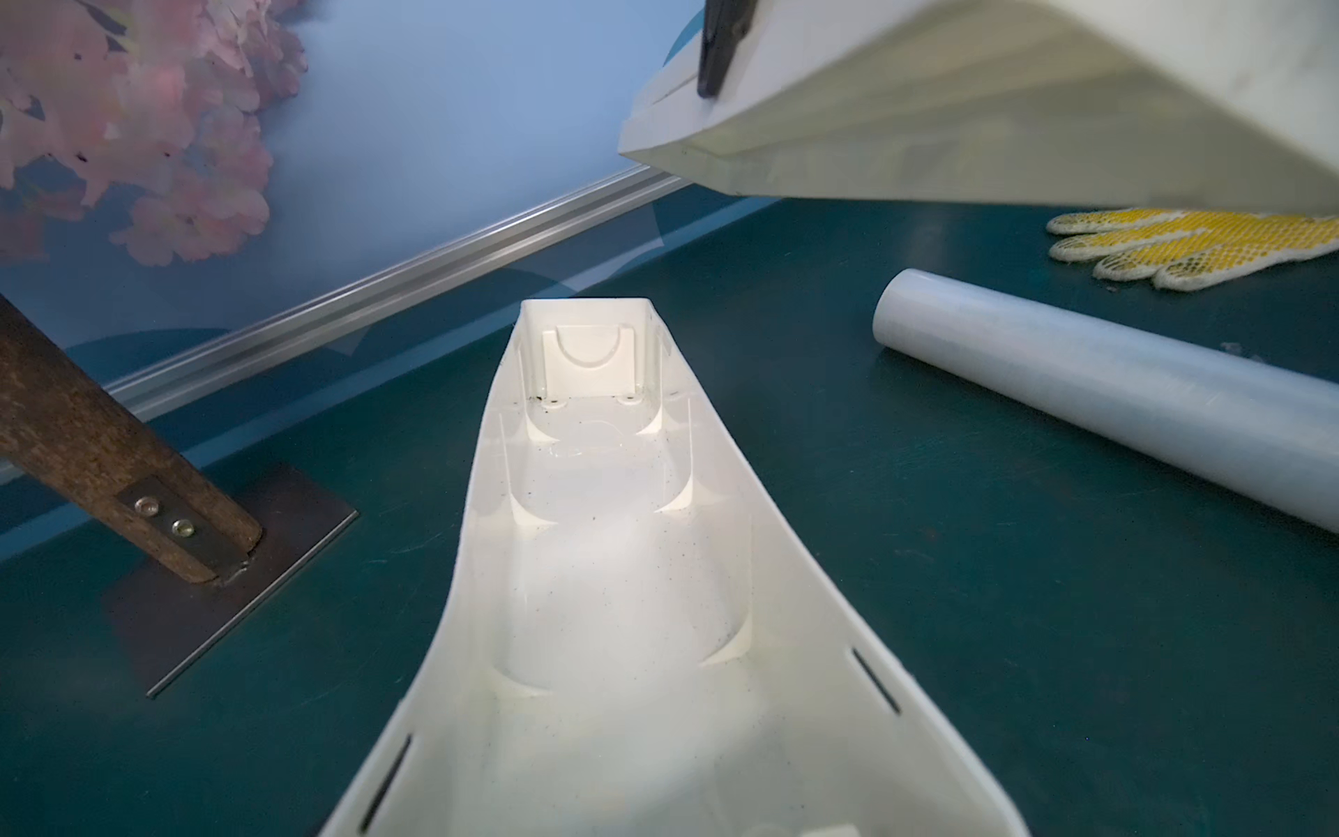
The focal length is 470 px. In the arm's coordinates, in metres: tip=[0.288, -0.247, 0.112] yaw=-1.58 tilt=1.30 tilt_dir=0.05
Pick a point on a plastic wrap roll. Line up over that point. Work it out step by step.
Plastic wrap roll: at (964, 323)
Where the gripper would land: (726, 823)
Offset right in the picture ≈ 0.161 m
Offset up in the picture ≈ 0.199 m
Picture right, in the arm's axes = (cos(yaw), sin(yaw)) = (cos(-1.58), sin(-1.58)) = (-0.009, -1.000)
Picture up, in the arm's axes = (-sin(yaw), cos(yaw)) = (1.000, -0.009)
Move = offset right · picture right + offset up · picture up = 0.161 · (-0.009, -1.000) + 0.199 · (1.000, -0.009) = (0.198, -0.163) m
Target = tip + move = (0.288, -0.247) + (0.198, -0.163) = (0.486, -0.410) m
Length of the move = √(0.198² + (-0.163)²) = 0.256 m
Already lined up (within 0.02 m)? 0.256 ≥ 0.02, so no
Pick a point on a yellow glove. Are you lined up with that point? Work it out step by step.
Yellow glove: at (1183, 248)
Where the gripper would land: (726, 823)
Offset right in the picture ≈ 0.320 m
Offset up in the picture ≈ 0.258 m
Picture right, in the arm's axes = (cos(yaw), sin(yaw)) = (cos(-1.58), sin(-1.58)) = (-0.009, -1.000)
Picture up, in the arm's axes = (-sin(yaw), cos(yaw)) = (1.000, -0.009)
Move = offset right · picture right + offset up · picture up = 0.320 · (-0.009, -1.000) + 0.258 · (1.000, -0.009) = (0.255, -0.322) m
Target = tip + move = (0.288, -0.247) + (0.255, -0.322) = (0.543, -0.569) m
Length of the move = √(0.255² + (-0.322)²) = 0.411 m
Lined up (within 0.02 m)? 0.411 ≥ 0.02, so no
